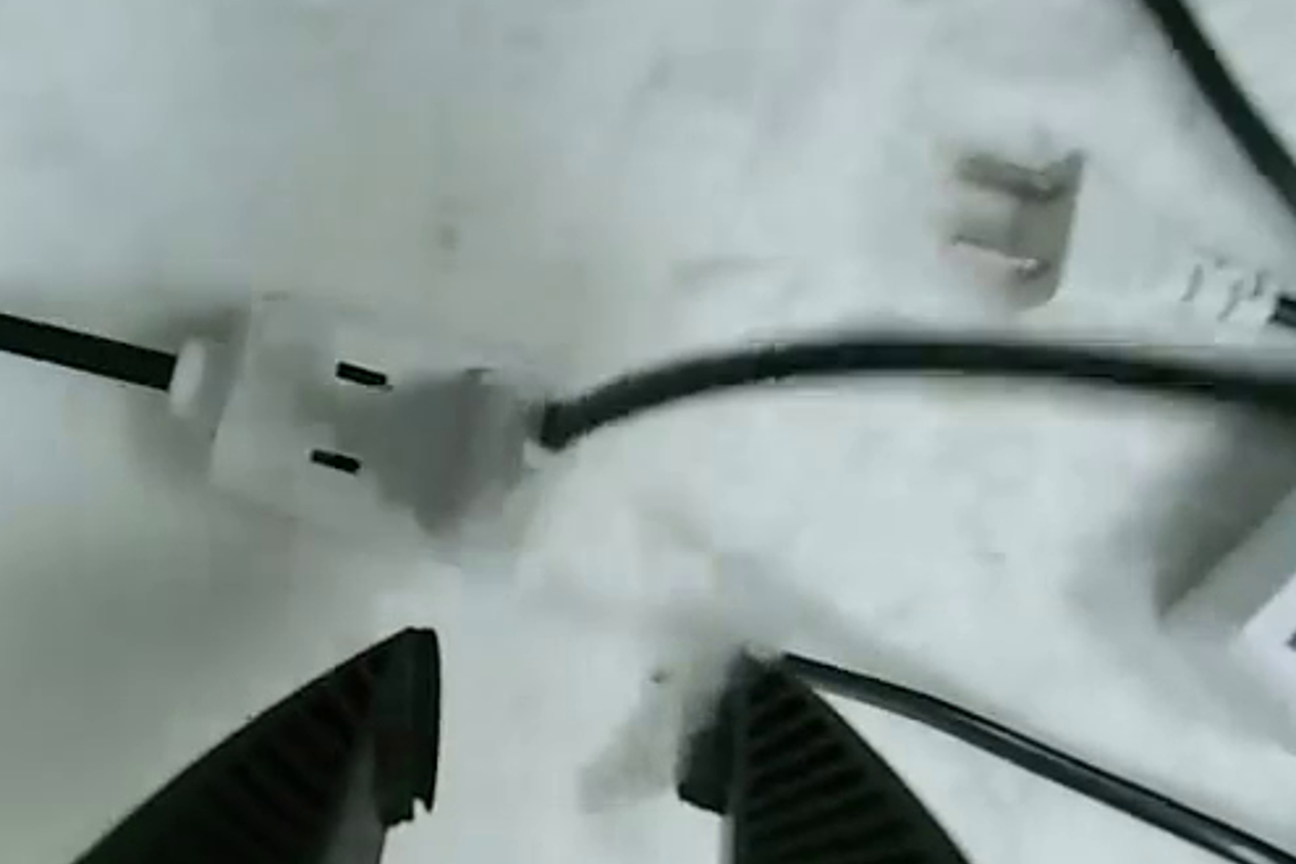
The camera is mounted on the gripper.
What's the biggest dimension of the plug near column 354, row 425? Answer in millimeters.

Approximately 54mm.

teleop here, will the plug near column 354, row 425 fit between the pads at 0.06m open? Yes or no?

Yes.

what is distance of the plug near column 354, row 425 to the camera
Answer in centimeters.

The depth is 16.2cm.

